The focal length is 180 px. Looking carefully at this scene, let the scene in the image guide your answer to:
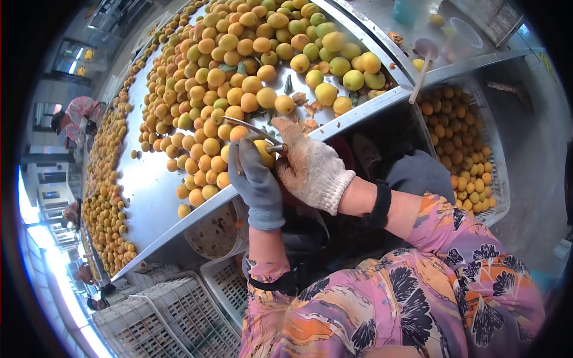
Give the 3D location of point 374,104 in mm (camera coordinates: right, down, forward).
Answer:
(130, -141, 280)

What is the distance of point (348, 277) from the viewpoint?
256mm

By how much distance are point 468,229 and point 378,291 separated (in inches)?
6.03

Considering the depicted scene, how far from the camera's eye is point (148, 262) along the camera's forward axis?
1.07 meters

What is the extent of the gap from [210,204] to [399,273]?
0.38 m

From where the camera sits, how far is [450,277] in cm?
13.5

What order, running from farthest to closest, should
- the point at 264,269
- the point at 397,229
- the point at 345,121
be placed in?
the point at 345,121
the point at 264,269
the point at 397,229

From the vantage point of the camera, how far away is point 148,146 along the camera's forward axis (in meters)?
0.48

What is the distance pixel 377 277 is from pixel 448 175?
0.21 m

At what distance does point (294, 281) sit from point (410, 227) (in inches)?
8.36

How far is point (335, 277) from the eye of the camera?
0.895ft

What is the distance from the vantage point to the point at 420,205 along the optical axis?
210 millimetres

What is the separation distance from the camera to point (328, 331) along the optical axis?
0.553ft

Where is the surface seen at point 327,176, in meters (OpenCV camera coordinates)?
(0.034, -0.011, 0.226)

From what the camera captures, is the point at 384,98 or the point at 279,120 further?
the point at 384,98

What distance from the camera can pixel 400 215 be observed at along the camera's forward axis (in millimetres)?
214

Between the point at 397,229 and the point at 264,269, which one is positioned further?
the point at 264,269

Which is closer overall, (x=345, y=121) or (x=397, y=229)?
(x=397, y=229)

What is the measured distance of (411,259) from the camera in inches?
8.18

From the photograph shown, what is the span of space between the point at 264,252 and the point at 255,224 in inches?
1.74

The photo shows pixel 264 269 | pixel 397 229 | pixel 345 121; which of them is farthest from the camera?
pixel 345 121

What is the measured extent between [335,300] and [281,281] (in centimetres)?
9.9

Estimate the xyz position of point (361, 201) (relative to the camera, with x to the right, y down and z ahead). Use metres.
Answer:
(0.078, 0.021, 0.224)
